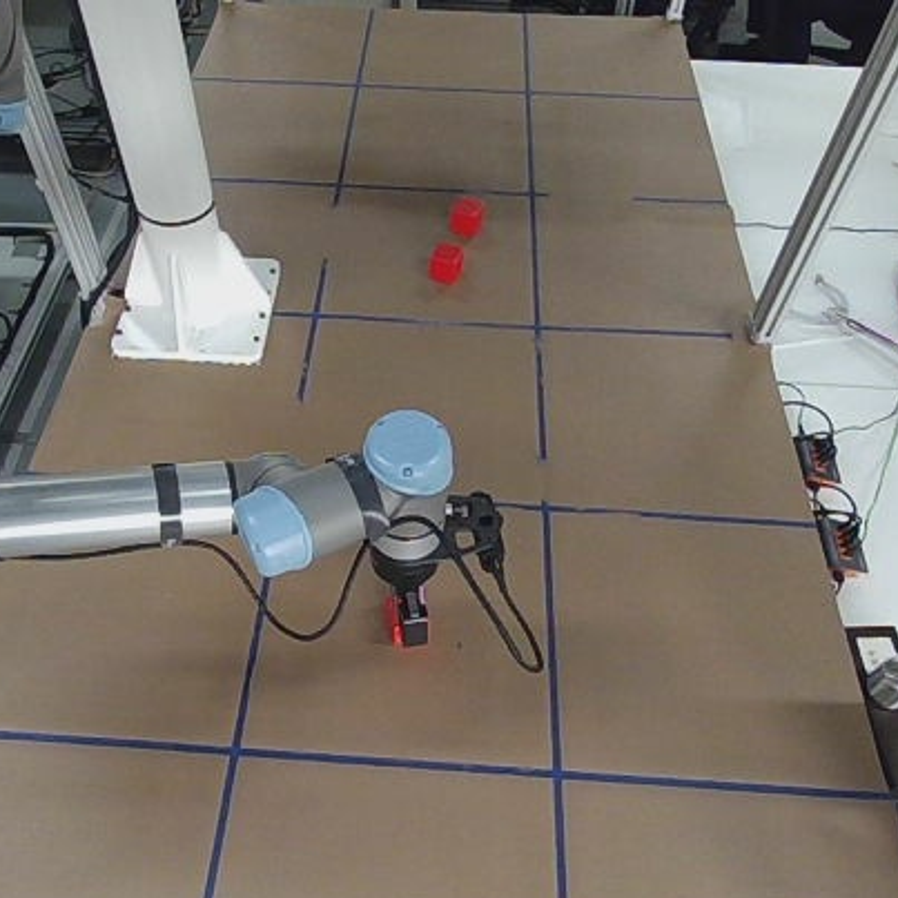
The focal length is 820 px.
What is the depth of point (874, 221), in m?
1.828
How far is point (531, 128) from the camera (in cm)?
185.7
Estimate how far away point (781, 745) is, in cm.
102.9
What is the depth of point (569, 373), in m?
1.403
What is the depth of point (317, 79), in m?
1.962
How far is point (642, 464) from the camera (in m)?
1.294
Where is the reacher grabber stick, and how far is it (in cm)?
(843, 313), 164.8 cm
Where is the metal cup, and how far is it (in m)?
(892, 685), 1.084 m
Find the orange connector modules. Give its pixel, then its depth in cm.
(838, 531), 129.3 cm
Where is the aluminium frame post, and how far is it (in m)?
(887, 59), 1.044 m
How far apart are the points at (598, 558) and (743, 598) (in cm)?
20.4
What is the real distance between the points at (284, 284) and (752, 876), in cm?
120.4
